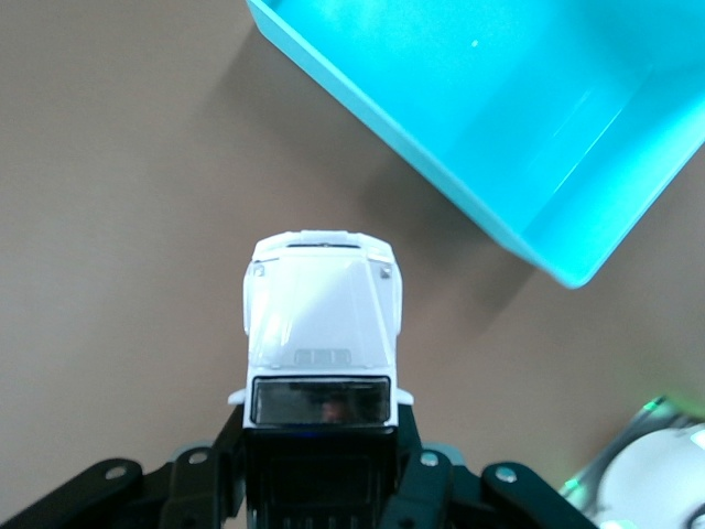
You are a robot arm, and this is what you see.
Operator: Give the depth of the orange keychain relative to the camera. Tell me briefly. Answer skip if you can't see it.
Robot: skip
